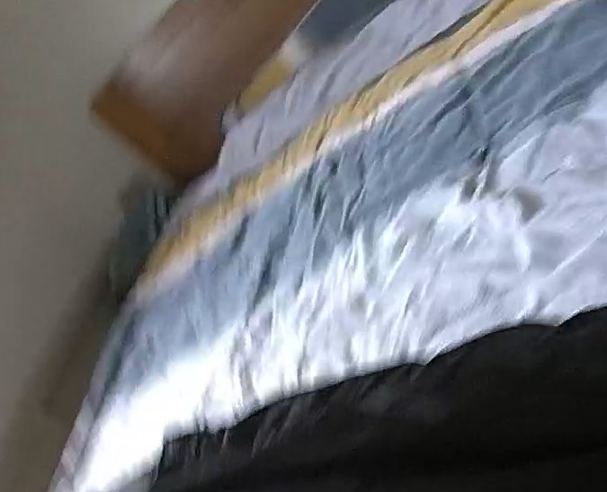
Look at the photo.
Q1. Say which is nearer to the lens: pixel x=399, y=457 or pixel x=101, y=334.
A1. pixel x=399, y=457

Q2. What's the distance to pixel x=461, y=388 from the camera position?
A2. 0.2 m

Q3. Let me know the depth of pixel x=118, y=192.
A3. 2.0 m

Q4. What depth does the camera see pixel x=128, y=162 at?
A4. 1.9 m

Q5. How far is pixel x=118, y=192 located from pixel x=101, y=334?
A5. 0.5 m

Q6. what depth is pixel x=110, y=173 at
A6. 1.9 m

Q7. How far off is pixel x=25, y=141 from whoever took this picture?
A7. 1.9 m

